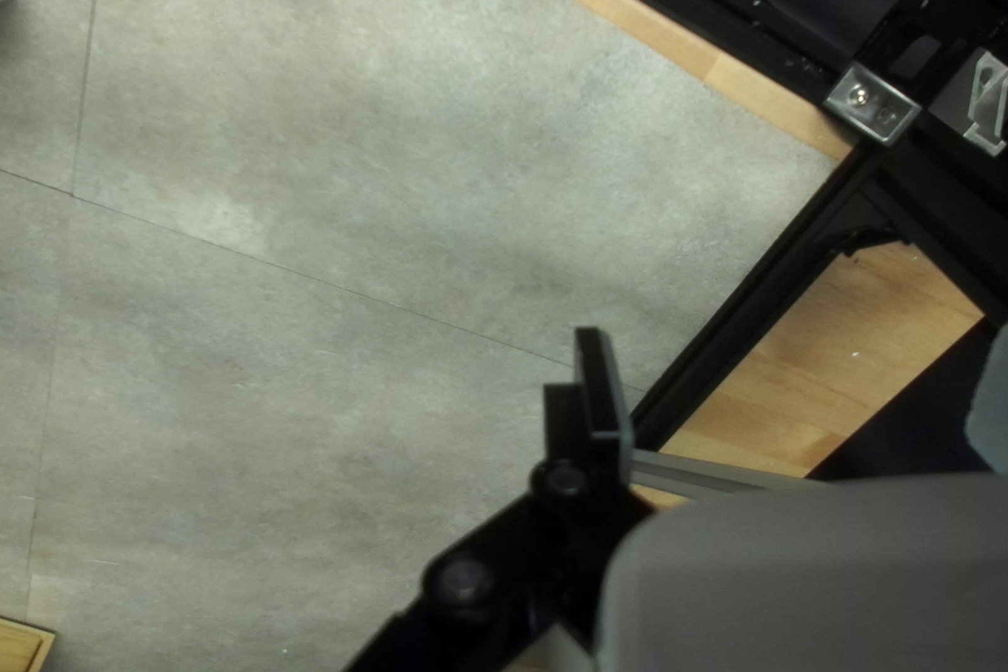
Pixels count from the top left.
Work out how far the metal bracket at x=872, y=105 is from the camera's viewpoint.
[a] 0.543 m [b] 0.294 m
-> [b] 0.294 m
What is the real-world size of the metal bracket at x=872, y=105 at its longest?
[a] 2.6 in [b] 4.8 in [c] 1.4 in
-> [c] 1.4 in
